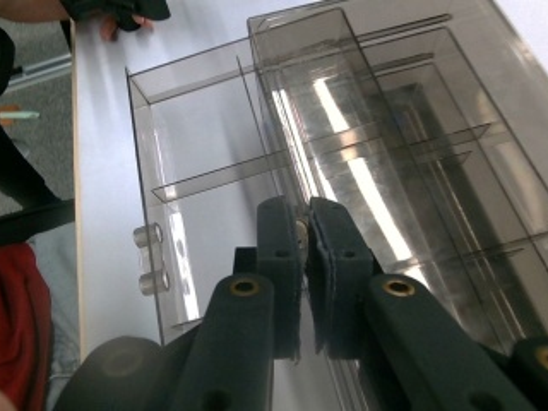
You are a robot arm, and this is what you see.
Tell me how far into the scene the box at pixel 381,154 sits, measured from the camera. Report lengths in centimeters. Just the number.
17.4

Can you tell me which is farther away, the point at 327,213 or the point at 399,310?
point at 327,213

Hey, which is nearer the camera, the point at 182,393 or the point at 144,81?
point at 182,393

